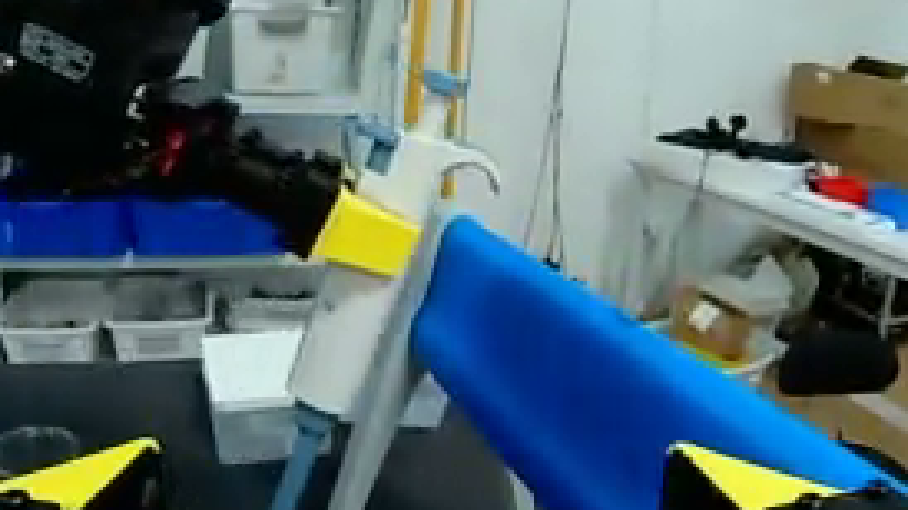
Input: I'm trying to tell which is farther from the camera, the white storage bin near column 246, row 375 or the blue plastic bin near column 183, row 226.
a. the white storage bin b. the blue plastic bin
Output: b
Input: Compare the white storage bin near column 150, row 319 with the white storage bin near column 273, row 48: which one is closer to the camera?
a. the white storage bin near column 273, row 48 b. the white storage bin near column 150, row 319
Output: a
